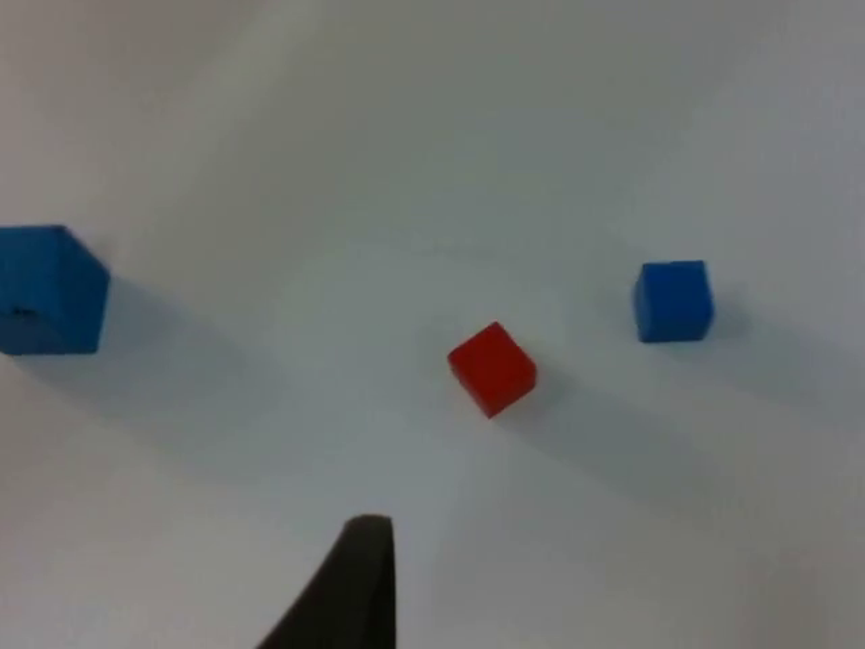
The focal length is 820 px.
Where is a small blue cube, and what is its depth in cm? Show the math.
Location: (675, 302)
Edge pixels: (671, 261), (675, 341)
Size in the image = sqrt((675 - 671)^2 + (341 - 261)^2) = 80 px
Physical size ≈ 3.8 cm
Depth = focal length * physical size / size in the image = 820 * 3.8 / 80 = 39.0 cm
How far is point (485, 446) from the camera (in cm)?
38.3
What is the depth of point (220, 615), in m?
0.363
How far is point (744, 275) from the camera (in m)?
0.408
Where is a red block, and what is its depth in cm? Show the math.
Location: (493, 369)
Edge pixels: (470, 338), (518, 399)
Size in the image = sqrt((518 - 470)^2 + (399 - 338)^2) = 78 px
Physical size ≈ 3.7 cm
Depth = focal length * physical size / size in the image = 820 * 3.7 / 78 = 38.9 cm
